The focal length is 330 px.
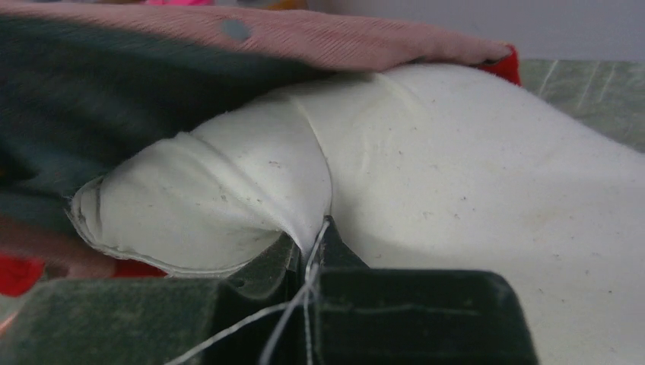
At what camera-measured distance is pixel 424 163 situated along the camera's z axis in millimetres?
148

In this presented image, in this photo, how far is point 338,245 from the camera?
0.342 ft

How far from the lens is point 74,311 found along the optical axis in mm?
32

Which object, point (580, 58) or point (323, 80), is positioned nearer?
point (323, 80)

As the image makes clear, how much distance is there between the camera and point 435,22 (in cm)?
45.5

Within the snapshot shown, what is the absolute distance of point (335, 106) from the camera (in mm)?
157

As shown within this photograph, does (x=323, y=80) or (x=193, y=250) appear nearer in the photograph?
(x=193, y=250)

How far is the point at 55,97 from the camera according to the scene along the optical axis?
12.7 centimetres

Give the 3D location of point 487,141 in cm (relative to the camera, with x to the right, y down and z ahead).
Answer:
(7.4, -1.8, 15.4)

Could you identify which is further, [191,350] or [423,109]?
[423,109]

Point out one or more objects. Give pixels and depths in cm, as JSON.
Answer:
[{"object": "pillow", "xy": [472, 182], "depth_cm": 14.3}]

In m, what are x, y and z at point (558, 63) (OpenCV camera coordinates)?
(0.303, -0.155, 0.430)

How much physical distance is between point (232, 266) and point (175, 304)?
0.11 metres

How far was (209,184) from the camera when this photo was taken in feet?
0.42

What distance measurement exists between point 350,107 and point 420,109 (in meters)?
0.03

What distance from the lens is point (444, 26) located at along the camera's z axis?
0.46 metres

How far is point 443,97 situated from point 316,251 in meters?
0.11

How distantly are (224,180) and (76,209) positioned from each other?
3.15 inches
